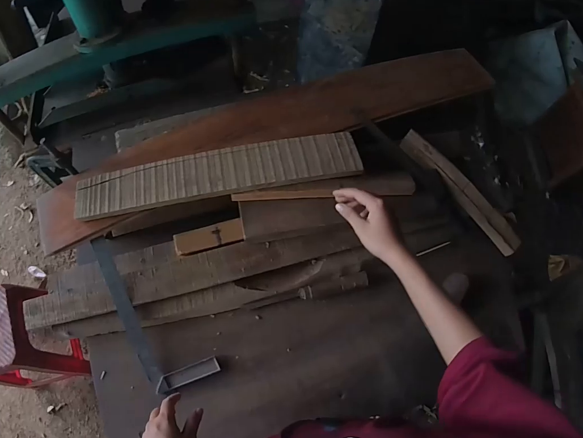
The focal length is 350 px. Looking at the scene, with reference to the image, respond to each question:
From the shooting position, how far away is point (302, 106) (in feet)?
2.030

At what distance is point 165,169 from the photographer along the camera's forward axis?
534 mm

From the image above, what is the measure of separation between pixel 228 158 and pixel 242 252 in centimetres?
15.4

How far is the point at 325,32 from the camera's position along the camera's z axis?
134.8cm

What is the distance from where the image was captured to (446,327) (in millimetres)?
381

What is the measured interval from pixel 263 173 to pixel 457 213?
0.371 meters

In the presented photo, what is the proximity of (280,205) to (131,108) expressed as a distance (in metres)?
0.392

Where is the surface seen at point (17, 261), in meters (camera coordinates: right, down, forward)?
(-1.326, 0.183, 1.304)

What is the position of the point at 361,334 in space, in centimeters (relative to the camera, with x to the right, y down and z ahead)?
(12.6, 19.7, 57.9)

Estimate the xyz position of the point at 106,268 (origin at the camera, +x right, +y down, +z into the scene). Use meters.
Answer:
(-0.305, 0.080, 0.515)

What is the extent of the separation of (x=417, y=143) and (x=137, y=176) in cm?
51.0

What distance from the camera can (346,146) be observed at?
1.859ft

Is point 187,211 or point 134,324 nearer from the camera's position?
point 134,324

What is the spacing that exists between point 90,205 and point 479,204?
0.700 m

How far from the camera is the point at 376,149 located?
0.584 meters

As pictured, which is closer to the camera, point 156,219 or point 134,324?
point 134,324

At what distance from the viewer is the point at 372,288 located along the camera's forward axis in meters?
0.605

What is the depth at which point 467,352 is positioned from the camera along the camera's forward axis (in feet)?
1.148

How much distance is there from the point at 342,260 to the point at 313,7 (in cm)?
115.3

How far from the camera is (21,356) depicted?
2.418 ft
